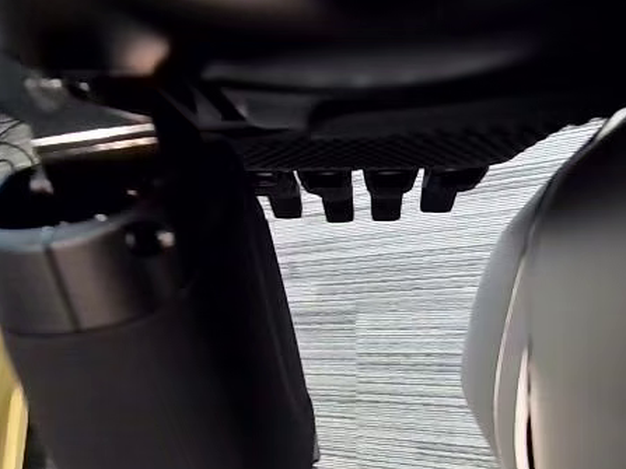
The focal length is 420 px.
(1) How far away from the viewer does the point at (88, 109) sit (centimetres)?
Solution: 5.2 centimetres.
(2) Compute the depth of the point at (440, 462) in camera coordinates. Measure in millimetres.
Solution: 516 millimetres.
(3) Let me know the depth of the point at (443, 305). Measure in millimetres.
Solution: 568 millimetres.
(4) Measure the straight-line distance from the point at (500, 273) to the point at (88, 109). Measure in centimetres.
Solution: 13.7 centimetres.
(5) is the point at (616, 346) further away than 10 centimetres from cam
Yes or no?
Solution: No.
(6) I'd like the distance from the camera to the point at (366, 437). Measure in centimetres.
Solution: 56.7 centimetres.
